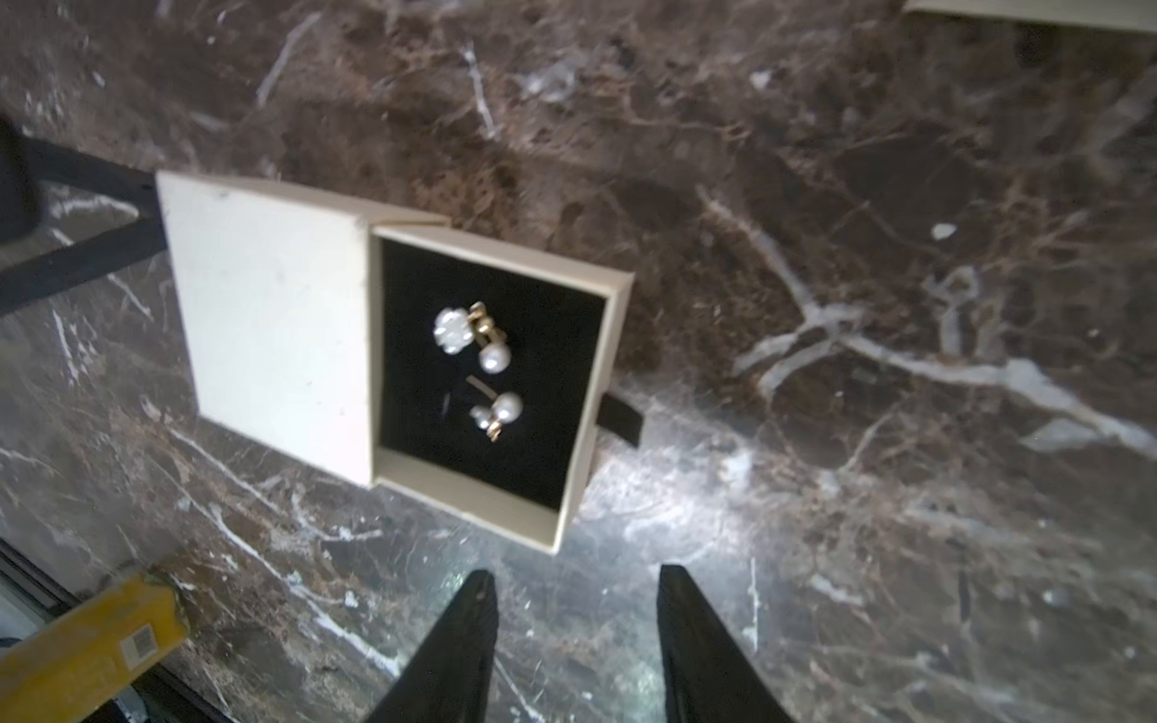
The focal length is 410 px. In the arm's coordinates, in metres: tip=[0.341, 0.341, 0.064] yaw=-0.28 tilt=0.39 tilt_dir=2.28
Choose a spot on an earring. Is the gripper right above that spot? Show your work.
Earring: at (460, 327)
Going straight down, the gripper lands at: (626, 480)
Offset right in the image: about -0.045 m
Offset up in the image: about 0.052 m
Image right, in the arm's axes = (cos(yaw), sin(yaw)) = (cos(-0.28), sin(-0.28)) = (0.961, -0.276)
Image up, in the arm's axes = (-sin(yaw), cos(yaw)) = (0.276, 0.961)
Move = offset right * image right + offset up * image up = -0.045 * (0.961, -0.276) + 0.052 * (0.276, 0.961) = (-0.029, 0.062) m
New position = tip + move = (0.341, 0.341) + (-0.029, 0.062) = (0.312, 0.403) m
Distance to move = sqrt((-0.029)^2 + 0.062^2) = 0.068 m
Lined up (within 0.02 m)? 0.068 >= 0.02, so no
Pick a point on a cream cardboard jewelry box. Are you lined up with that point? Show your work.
Cream cardboard jewelry box: at (275, 249)
Going straight down, the gripper lands at: (626, 480)
Offset right in the image: about -0.095 m
Offset up in the image: about 0.071 m
Image right, in the arm's axes = (cos(yaw), sin(yaw)) = (cos(-0.28), sin(-0.28)) = (0.961, -0.276)
Image up, in the arm's axes = (-sin(yaw), cos(yaw)) = (0.276, 0.961)
Move = offset right * image right + offset up * image up = -0.095 * (0.961, -0.276) + 0.071 * (0.276, 0.961) = (-0.072, 0.094) m
New position = tip + move = (0.341, 0.341) + (-0.072, 0.094) = (0.269, 0.435) m
Distance to move = sqrt((-0.072)^2 + 0.094^2) = 0.118 m
Lined up (within 0.02 m)? 0.118 >= 0.02, so no
